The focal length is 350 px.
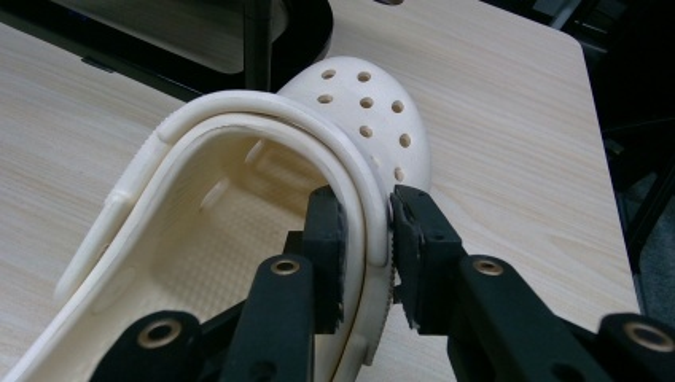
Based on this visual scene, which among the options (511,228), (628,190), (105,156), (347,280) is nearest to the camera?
(347,280)

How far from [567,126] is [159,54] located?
1.153 ft

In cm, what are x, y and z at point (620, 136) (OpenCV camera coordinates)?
(96.6, -18.6, 117.1)

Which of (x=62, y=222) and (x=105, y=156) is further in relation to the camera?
(x=105, y=156)

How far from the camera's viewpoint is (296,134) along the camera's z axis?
97 mm

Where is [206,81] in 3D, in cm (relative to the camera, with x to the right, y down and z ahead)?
(-9.1, -7.6, 24.0)

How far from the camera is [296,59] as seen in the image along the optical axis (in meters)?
0.276

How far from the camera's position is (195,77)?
24.1 centimetres

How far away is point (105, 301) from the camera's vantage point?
10.8 cm

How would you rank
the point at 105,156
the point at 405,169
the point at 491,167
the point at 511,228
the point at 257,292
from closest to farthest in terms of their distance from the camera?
the point at 257,292 < the point at 405,169 < the point at 105,156 < the point at 511,228 < the point at 491,167

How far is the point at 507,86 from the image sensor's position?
0.339 metres

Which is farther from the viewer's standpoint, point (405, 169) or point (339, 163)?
point (405, 169)

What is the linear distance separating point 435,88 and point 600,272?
191mm

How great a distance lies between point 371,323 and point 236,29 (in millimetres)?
293

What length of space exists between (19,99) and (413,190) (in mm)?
255

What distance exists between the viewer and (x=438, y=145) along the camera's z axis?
26.9 centimetres

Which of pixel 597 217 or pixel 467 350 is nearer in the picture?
pixel 467 350

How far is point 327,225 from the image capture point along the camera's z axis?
0.083 meters

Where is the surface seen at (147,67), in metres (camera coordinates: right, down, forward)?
(-0.132, -0.085, 0.239)

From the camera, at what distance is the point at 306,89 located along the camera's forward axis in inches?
6.95

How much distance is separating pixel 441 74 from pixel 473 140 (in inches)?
3.39

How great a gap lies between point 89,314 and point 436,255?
0.333 feet

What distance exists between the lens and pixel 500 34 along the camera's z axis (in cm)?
40.5
